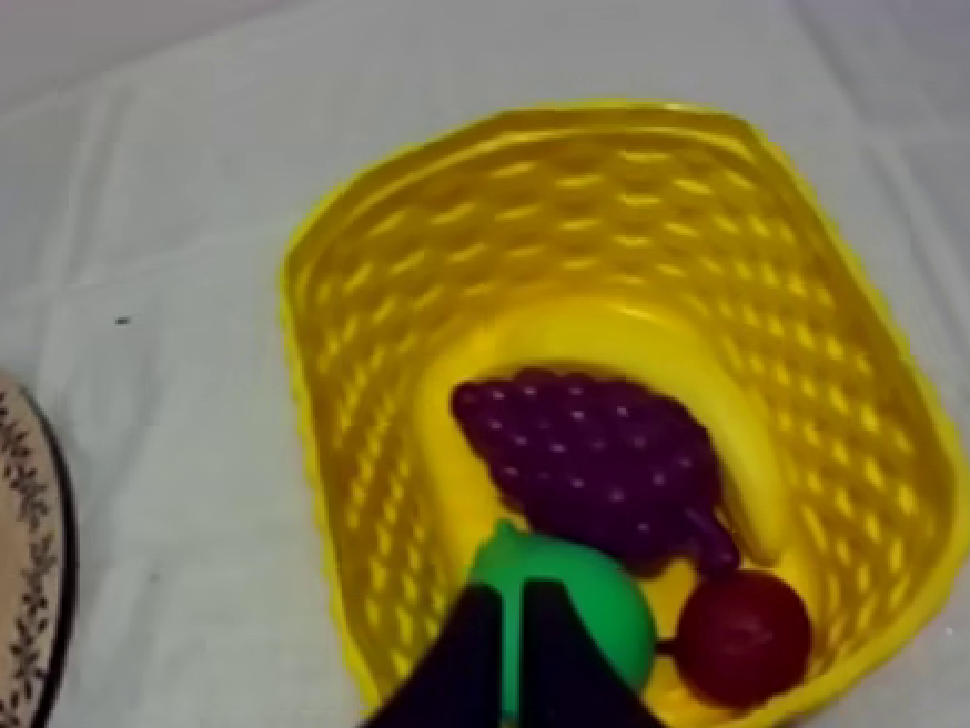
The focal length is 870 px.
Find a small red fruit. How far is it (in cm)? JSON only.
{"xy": [744, 635], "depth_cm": 26.7}
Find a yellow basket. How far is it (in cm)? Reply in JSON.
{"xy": [604, 229], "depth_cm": 34.6}
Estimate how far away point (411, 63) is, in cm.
48.4
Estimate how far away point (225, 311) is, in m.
0.405
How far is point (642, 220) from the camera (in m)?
0.340
